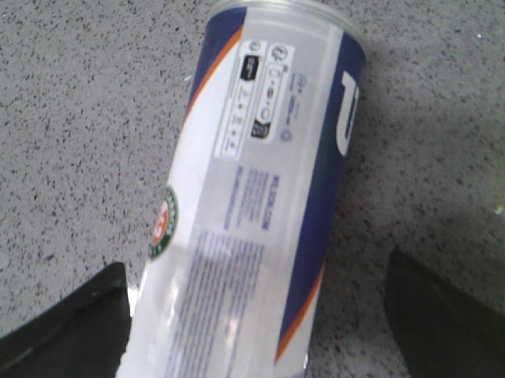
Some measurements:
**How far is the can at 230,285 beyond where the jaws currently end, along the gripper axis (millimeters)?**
16

